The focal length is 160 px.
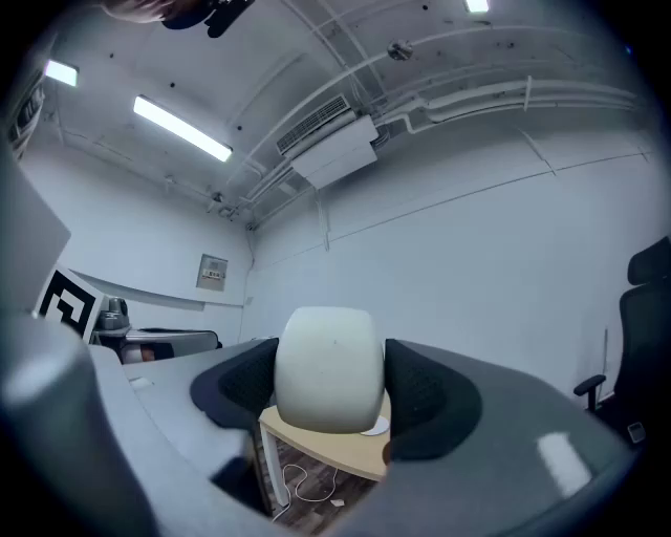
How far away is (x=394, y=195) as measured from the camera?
147.2cm

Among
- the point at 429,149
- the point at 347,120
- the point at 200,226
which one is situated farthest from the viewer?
the point at 200,226

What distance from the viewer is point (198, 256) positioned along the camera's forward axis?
1960mm

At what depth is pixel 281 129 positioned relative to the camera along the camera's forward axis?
4.570 ft

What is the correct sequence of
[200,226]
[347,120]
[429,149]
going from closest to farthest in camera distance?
[347,120]
[429,149]
[200,226]

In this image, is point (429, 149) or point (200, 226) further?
point (200, 226)

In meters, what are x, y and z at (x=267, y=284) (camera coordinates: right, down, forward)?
(-0.990, 0.283, 2.257)

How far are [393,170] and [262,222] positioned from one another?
2283mm

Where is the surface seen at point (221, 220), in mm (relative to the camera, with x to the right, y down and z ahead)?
(-1930, -774, 2341)

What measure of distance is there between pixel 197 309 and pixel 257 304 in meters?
0.90

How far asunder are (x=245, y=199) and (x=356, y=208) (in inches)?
64.69

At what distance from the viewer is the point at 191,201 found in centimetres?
194.2

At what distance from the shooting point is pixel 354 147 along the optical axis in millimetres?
1319

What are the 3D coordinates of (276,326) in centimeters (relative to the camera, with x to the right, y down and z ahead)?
(-76.0, 79.8, 193.8)

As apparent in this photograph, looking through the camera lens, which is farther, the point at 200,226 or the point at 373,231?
the point at 200,226

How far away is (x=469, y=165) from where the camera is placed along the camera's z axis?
3.522 feet

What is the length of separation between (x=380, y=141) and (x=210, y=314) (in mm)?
3046

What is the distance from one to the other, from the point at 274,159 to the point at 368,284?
190.2 cm

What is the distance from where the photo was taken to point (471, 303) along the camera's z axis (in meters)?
0.89

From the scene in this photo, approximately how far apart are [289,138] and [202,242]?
1991mm

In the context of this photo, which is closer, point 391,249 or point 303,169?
point 391,249

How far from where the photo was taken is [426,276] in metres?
1.12

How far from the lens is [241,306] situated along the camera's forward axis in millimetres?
2386
